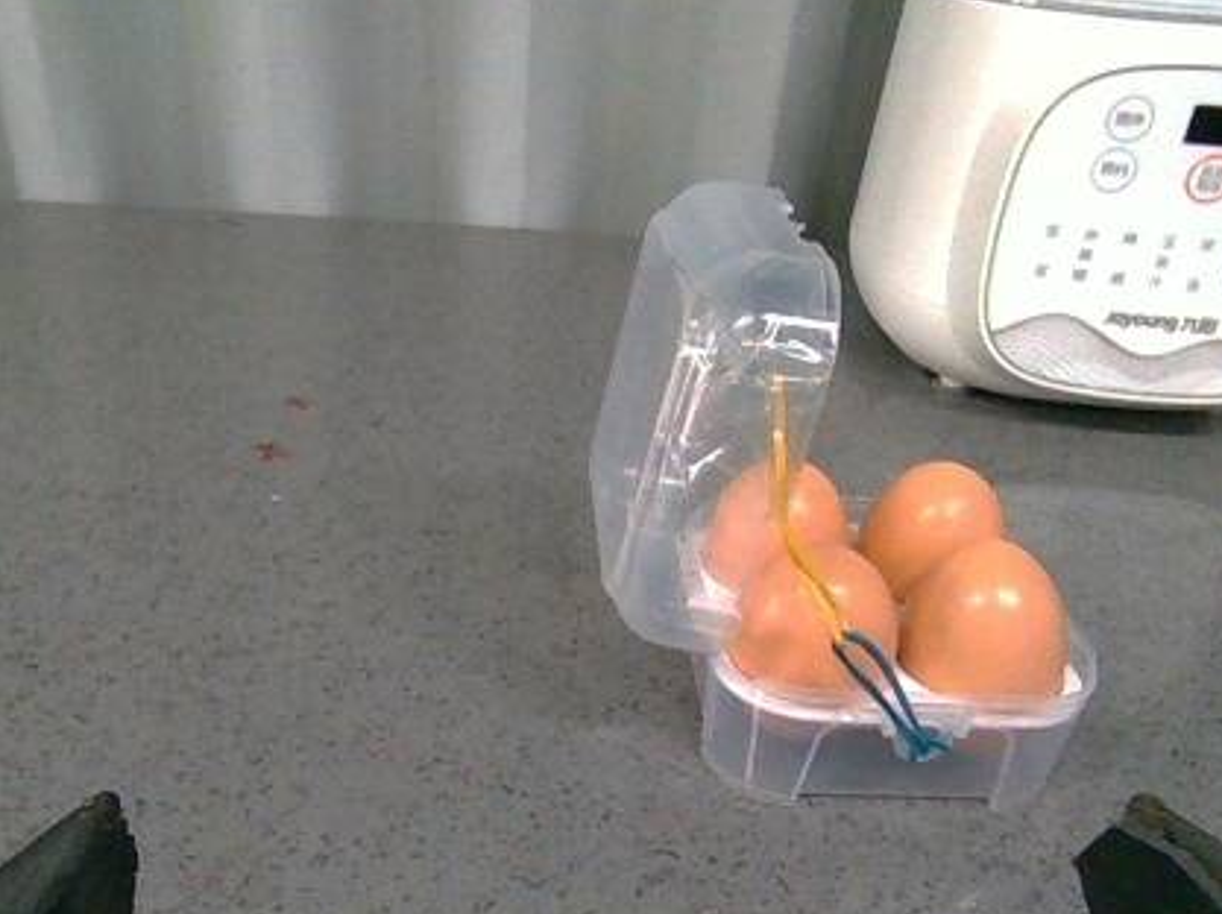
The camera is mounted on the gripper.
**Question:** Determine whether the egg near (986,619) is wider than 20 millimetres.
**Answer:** yep

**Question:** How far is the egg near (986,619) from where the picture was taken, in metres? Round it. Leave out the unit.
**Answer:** 0.29

